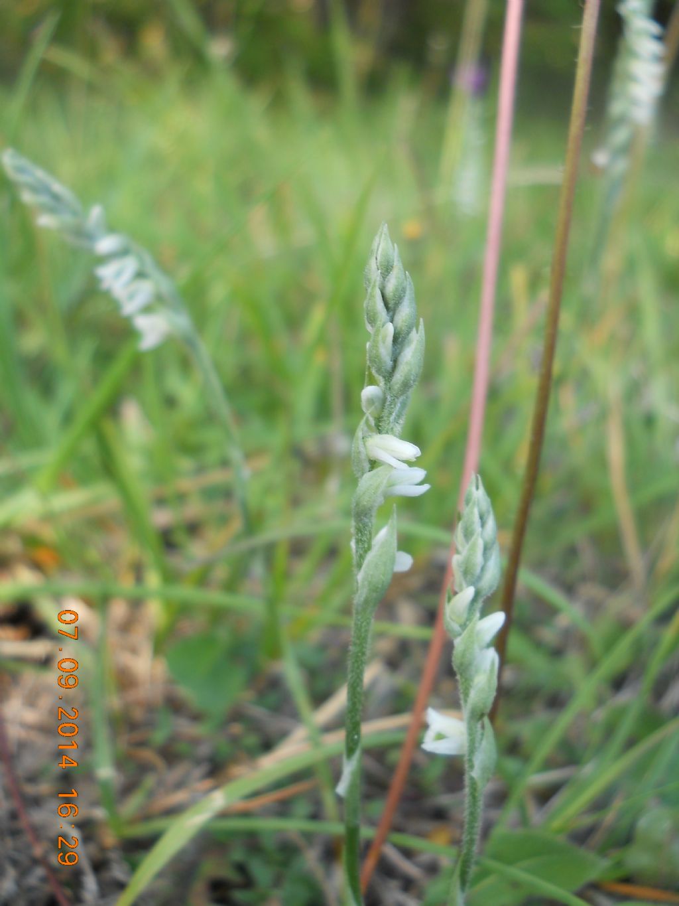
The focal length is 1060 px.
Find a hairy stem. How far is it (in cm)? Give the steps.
Location: (471, 811)
Opposite edges: (463, 891), (475, 722)
Span in the image = sqrt((475 - 463)^2 + (891 - 722)^2) = 169 px
Actual span: about 2.9 cm
Distance = focal length * actual span / span in the image = 1060 * 2.9 / 169 = 18.2 cm
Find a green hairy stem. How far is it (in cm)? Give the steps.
Location: (374, 491)
Opposite edges: (353, 904), (386, 230)
Span in the image = sqrt((386 - 353)^2 + (904 - 230)^2) = 675 px
Actual span: about 10.7 cm
Distance = focal length * actual span / span in the image = 1060 * 10.7 / 675 = 16.8 cm
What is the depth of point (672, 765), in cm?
26.1
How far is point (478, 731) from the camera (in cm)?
17.7
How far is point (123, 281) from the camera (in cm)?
26.3
